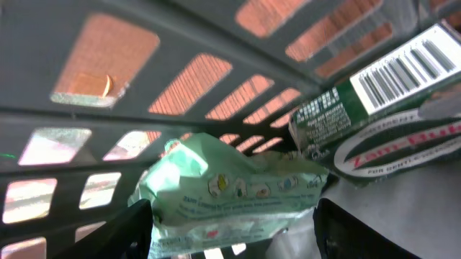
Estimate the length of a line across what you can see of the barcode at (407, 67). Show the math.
Real span ≈ 1.6 cm
Opposite edges: (397, 49), (420, 90)
Apparent span = √((420 - 397)² + (90 - 49)²) = 47 px
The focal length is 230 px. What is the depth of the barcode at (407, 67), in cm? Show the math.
Depth = focal length · real span / apparent span = 230 · 1.6 / 47 = 7.8 cm
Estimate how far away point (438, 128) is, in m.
0.088
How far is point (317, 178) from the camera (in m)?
0.128
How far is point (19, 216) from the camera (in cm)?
8.4
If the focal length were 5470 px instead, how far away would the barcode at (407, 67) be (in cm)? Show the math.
Depth = focal length · real span / apparent span = 5470 · 1.6 / 47 = 186.2 cm
